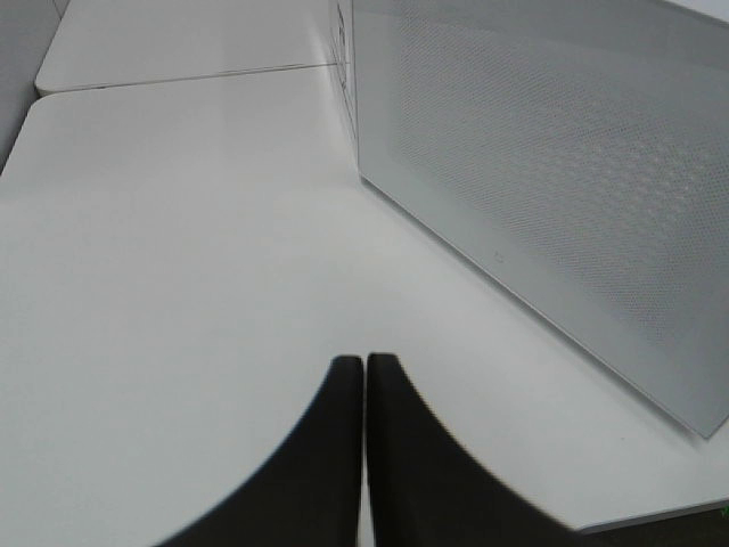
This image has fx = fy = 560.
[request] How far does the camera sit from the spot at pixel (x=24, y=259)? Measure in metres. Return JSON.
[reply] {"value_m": 0.503}
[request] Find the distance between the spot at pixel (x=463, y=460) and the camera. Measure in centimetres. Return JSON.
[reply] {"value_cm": 7.8}
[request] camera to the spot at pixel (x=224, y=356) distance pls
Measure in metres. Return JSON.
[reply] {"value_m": 0.425}
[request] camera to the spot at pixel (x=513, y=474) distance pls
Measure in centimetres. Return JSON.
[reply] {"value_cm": 35.6}
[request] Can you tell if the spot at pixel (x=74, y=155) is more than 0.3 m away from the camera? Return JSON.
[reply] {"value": true}
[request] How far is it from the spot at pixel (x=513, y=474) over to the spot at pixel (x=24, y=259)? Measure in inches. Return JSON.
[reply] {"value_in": 17.4}
